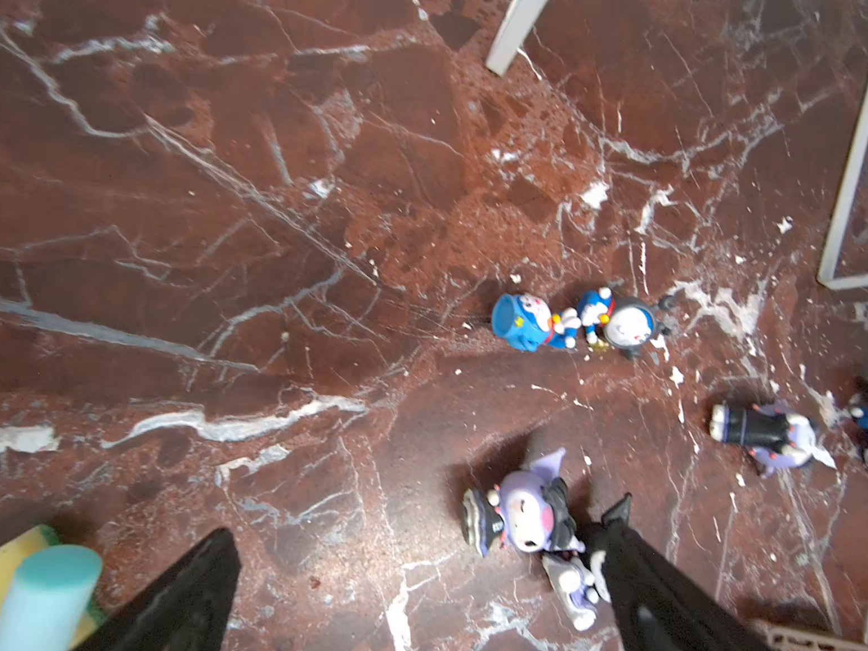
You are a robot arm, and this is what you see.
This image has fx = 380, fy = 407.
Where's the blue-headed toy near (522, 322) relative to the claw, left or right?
right
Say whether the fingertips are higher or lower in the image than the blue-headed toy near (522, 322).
lower
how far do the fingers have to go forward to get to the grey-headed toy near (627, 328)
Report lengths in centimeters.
~13.2 centimeters
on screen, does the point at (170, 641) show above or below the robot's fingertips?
below
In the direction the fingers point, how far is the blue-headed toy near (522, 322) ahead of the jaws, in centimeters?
~11.7 centimeters
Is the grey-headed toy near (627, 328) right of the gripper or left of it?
right
